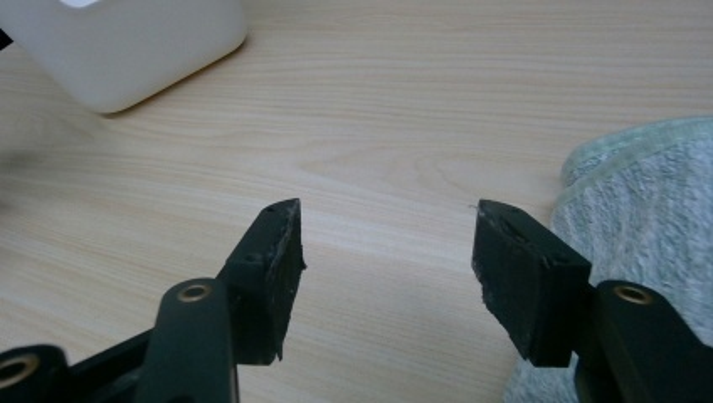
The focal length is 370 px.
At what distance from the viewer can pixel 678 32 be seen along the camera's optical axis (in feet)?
0.848

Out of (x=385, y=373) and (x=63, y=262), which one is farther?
(x=63, y=262)

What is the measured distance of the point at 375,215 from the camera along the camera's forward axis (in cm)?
21.1

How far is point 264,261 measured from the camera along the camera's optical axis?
7.1 cm

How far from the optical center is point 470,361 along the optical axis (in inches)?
6.13

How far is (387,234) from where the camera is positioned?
20.2 centimetres

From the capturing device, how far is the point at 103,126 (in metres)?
0.319

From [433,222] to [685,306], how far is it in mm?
114

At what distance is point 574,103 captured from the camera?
23.6 centimetres

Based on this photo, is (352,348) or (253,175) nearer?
(352,348)

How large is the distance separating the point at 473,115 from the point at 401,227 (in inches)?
3.96

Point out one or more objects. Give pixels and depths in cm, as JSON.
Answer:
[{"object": "cloth", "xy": [639, 209], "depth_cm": 11.5}]

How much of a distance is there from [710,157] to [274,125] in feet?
0.795

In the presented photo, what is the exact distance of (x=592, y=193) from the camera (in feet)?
0.437

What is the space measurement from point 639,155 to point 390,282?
0.115m

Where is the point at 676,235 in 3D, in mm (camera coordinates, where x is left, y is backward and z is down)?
(-92, -104, 10)

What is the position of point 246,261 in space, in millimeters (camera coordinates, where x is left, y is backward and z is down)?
(21, -70, 12)

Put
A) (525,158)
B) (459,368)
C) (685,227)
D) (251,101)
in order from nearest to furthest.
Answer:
(685,227)
(459,368)
(525,158)
(251,101)
